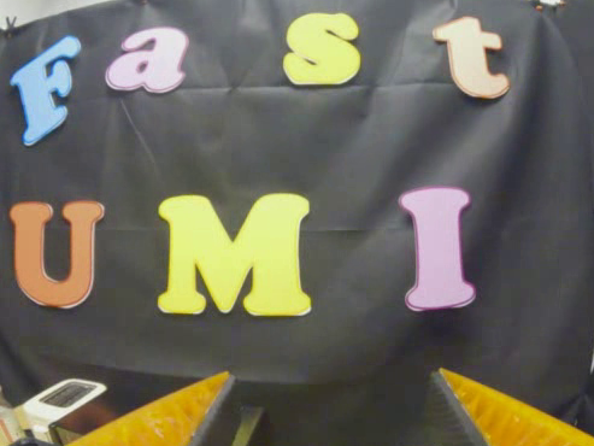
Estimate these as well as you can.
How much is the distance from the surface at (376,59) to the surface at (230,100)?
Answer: 36.4cm
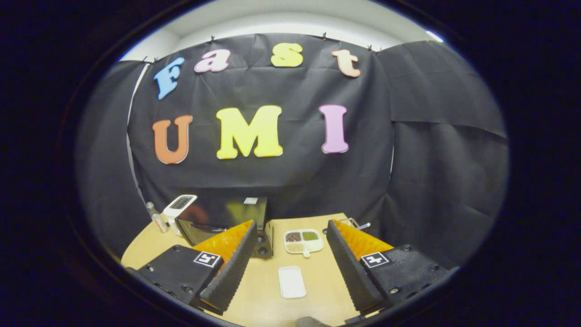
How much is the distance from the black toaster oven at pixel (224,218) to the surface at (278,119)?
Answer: 56.9cm
